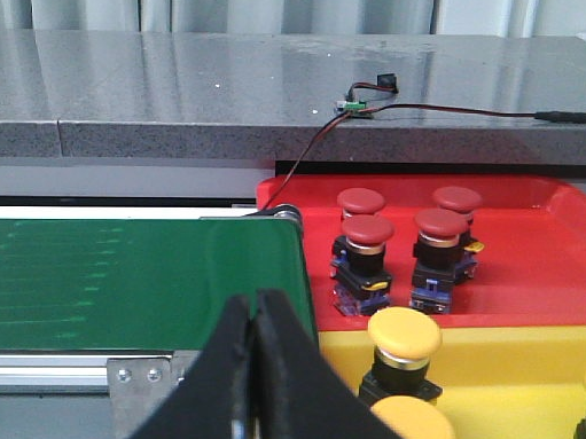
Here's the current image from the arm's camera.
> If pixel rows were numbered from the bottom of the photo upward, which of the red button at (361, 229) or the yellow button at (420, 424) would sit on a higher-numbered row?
The red button.
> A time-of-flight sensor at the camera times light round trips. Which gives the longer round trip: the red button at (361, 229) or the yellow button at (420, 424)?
The red button.
